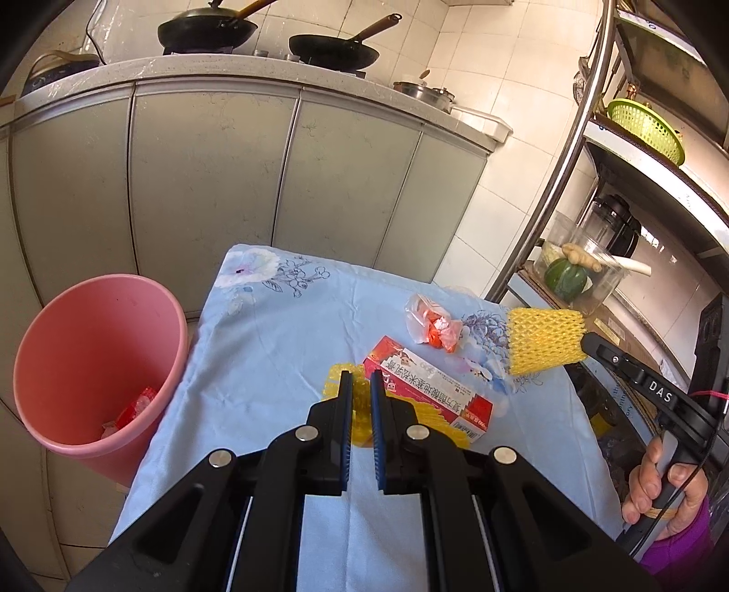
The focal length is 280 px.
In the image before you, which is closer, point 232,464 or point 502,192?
point 232,464

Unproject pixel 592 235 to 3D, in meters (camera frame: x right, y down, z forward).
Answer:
(0.662, -0.212, 0.587)

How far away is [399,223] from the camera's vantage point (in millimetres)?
961

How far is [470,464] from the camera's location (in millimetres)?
70

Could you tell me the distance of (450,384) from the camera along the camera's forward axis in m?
0.262

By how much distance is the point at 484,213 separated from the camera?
1015 mm

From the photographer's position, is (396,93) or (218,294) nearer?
(218,294)

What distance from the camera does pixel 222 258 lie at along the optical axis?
708 millimetres

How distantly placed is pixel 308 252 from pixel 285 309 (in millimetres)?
584

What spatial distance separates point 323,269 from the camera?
355 millimetres

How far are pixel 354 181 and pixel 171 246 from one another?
0.541m

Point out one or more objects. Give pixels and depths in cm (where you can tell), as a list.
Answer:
- red-and-white medicine box [428, 395]
- counter [255, 346]: 25.6 cm
- yellow foam net [360, 410]
- pink bin [91, 364]

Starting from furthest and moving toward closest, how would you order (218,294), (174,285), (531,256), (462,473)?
(174,285)
(531,256)
(218,294)
(462,473)

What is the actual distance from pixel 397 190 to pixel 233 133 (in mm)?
540

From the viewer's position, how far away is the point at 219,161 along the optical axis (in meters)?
0.529

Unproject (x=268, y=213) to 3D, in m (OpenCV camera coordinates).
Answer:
(-0.252, -0.257, 0.696)

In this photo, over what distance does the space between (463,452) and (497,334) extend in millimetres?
361

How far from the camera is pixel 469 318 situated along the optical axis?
386mm
